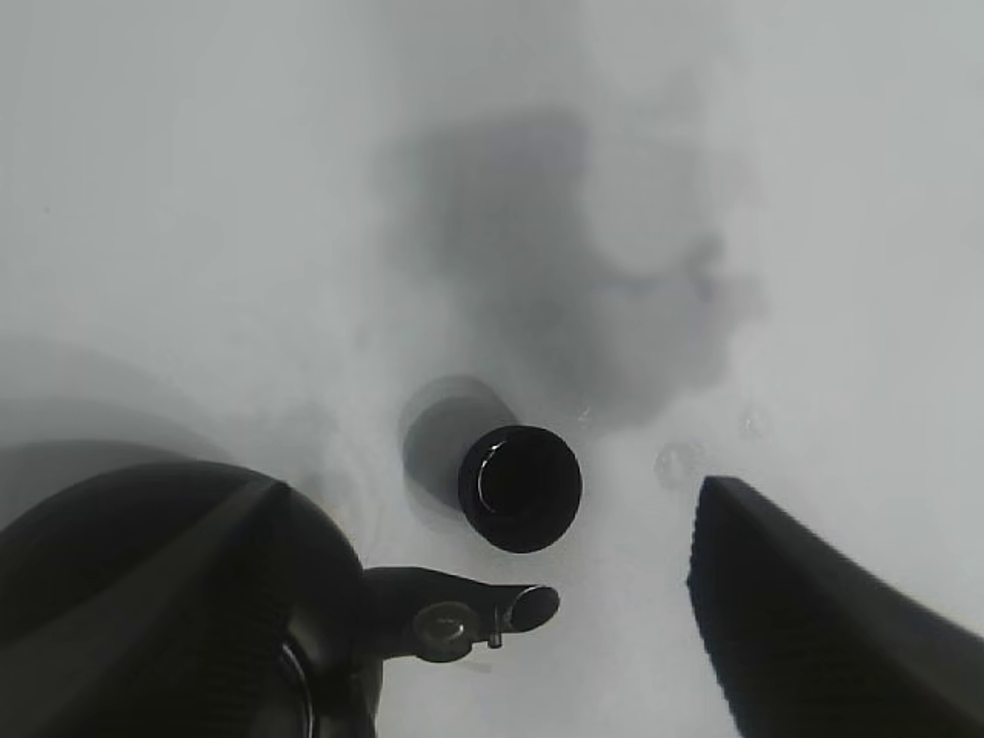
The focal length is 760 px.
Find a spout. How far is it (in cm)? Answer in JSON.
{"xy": [428, 615], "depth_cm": 26.2}
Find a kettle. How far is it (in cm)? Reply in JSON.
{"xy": [186, 598], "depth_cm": 8.3}
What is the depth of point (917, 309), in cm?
44.8
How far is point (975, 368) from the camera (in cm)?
46.3
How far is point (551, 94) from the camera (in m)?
0.362
